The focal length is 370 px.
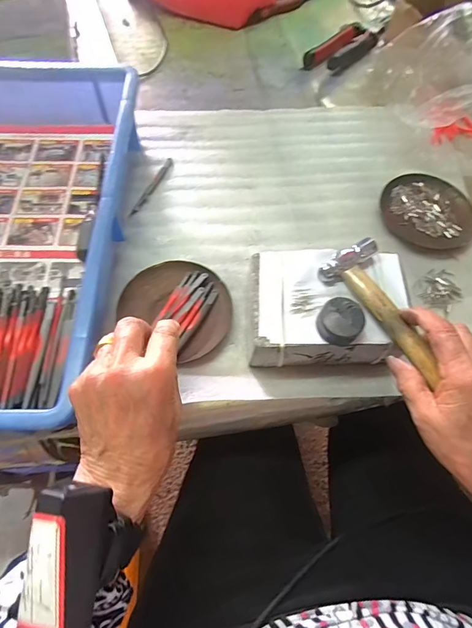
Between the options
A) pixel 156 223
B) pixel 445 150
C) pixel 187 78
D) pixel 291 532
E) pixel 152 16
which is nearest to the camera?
pixel 291 532

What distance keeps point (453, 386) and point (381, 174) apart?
0.325 metres

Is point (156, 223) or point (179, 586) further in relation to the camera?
point (156, 223)

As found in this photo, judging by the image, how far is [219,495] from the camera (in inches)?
16.49

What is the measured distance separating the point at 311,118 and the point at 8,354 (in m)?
0.487

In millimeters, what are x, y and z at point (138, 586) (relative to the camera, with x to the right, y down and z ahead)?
(-93, 258, 353)

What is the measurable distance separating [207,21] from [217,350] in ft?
1.967

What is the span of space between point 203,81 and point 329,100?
197 mm

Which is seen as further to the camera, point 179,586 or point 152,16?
point 152,16

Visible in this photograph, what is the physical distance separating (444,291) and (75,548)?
418mm

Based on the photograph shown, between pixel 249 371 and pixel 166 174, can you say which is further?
pixel 166 174

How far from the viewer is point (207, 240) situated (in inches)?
17.17

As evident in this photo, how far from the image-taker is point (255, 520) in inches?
16.07

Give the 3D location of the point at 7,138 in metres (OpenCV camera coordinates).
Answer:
(-0.305, -0.236, 0.499)

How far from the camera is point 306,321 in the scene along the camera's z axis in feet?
1.102

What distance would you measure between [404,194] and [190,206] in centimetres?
27.4

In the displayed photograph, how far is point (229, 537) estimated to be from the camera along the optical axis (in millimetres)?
399

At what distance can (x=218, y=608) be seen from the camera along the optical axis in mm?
361

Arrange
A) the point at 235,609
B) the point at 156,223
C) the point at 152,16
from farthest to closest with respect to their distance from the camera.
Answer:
the point at 152,16 > the point at 156,223 > the point at 235,609

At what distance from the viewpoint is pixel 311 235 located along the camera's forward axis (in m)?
0.450

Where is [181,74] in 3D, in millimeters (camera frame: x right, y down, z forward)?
(-85, -374, 584)

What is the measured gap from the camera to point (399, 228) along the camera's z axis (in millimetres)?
455

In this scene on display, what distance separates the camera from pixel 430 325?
288 mm
